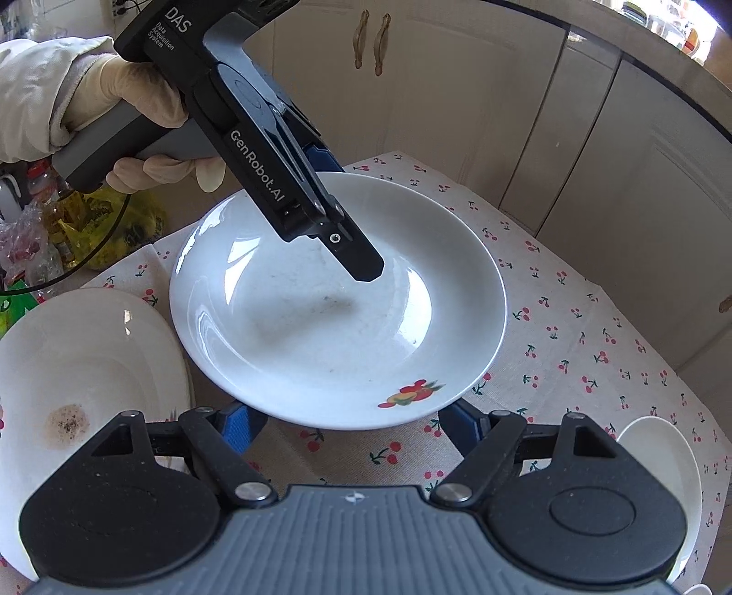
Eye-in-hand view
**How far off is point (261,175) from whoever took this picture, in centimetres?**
about 11.7 centimetres

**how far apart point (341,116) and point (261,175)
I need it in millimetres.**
about 723 millimetres

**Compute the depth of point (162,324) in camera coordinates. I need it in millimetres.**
about 160 millimetres

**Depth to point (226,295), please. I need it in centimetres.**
about 15.5 centimetres

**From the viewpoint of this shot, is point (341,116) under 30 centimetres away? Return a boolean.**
false

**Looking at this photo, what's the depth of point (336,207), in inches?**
about 5.7 inches

